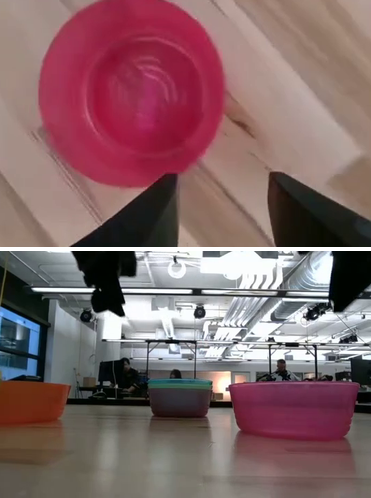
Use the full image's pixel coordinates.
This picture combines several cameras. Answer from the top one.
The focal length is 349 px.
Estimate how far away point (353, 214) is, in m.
0.075
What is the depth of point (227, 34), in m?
0.250
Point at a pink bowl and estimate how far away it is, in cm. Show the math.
Location: (131, 89)
Endpoints: (39, 91), (224, 91)
Size in the image = 224 - 39 = 185 px
True size ≈ 13.9 cm
Distance from the camera = focal length * true size / size in the image = 349 * 13.9 / 185 = 26.2 cm
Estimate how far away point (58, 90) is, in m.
0.258
